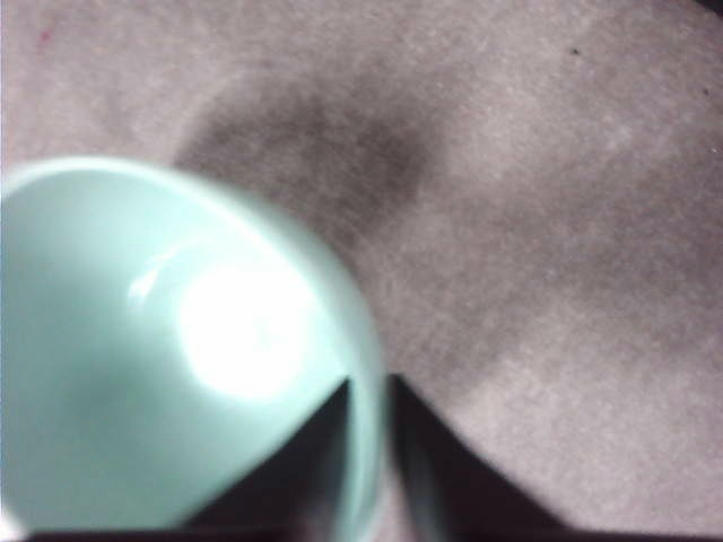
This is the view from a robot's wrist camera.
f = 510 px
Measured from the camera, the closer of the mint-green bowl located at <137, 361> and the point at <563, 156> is the point at <563, 156>.
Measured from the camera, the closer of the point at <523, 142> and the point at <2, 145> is the point at <523, 142>.
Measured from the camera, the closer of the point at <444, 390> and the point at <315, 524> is the point at <315, 524>.
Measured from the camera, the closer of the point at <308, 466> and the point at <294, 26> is the point at <308, 466>.
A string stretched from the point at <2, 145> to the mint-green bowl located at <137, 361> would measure 9 cm.
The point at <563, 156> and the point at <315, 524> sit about 11 cm from each other.
